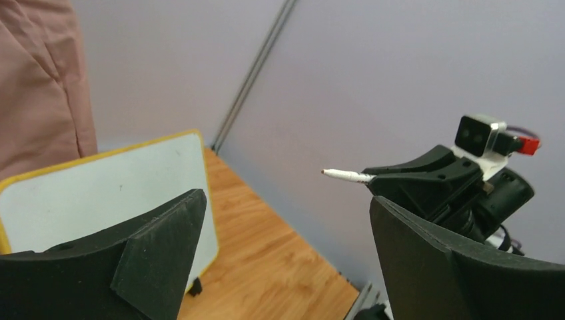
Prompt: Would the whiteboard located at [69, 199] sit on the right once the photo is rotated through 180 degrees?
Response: Yes.

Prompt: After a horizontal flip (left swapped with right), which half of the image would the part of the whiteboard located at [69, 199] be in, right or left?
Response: Right.

